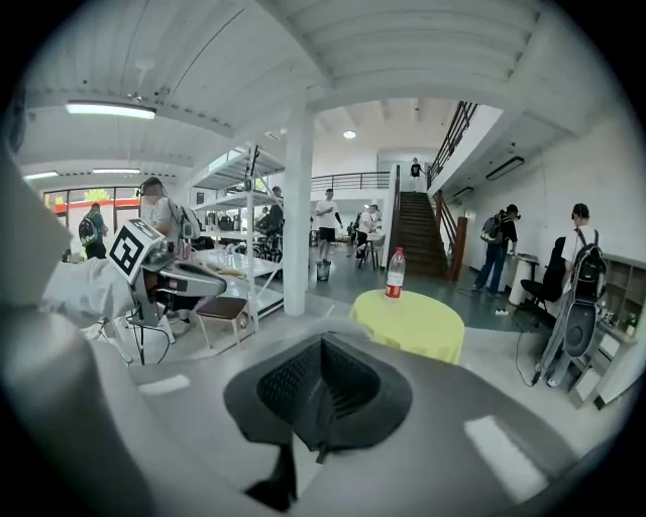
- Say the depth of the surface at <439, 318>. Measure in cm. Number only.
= 64.1
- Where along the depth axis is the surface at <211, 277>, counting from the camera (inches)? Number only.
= 7.8
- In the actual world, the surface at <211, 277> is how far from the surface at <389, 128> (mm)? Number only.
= 7278
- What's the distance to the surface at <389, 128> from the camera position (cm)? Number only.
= 463.1
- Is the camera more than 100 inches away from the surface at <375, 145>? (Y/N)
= Y
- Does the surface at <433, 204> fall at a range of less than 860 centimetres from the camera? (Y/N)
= Y
